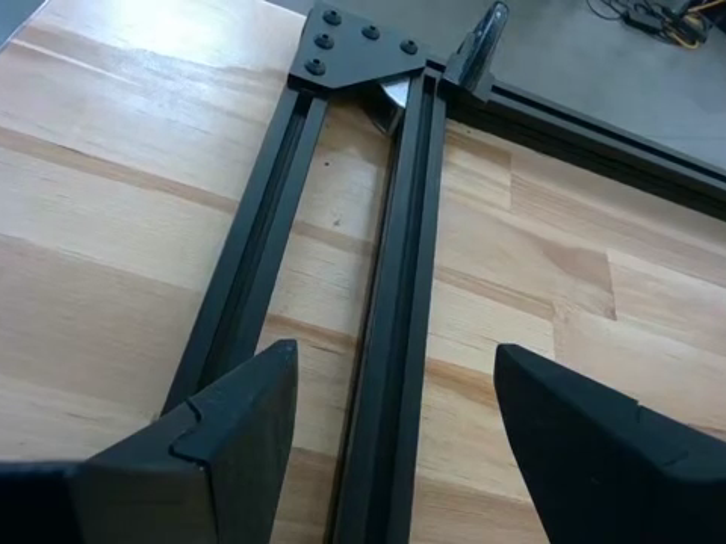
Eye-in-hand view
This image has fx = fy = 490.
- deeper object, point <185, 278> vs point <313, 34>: point <313, 34>
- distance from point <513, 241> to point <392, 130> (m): 0.072
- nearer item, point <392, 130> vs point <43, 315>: point <43, 315>
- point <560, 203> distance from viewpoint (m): 0.231
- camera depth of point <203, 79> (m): 0.205
